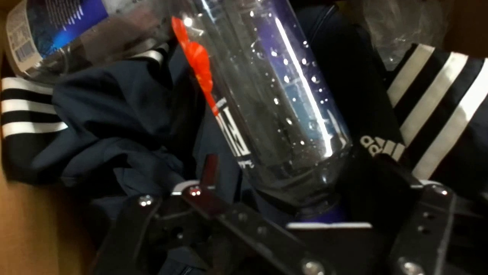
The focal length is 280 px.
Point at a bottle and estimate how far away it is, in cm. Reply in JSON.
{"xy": [70, 35], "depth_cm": 18.4}
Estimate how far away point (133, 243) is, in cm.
8.6
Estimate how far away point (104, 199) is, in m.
0.255
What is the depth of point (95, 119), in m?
0.204
